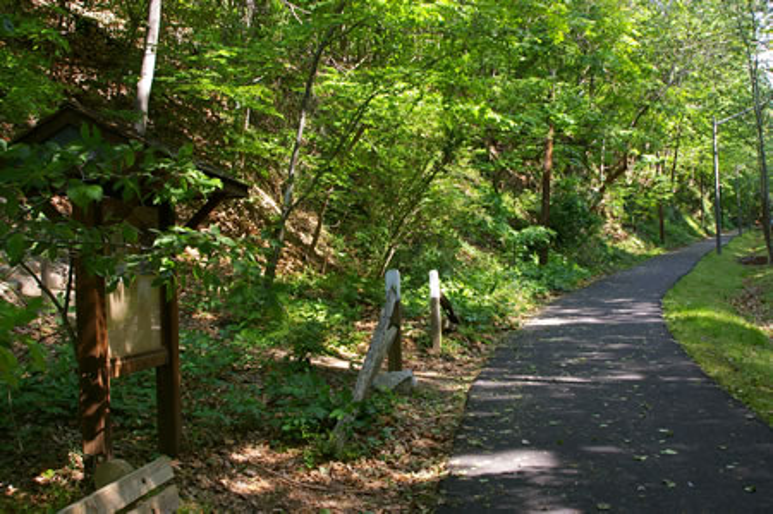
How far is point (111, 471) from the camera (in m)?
3.45
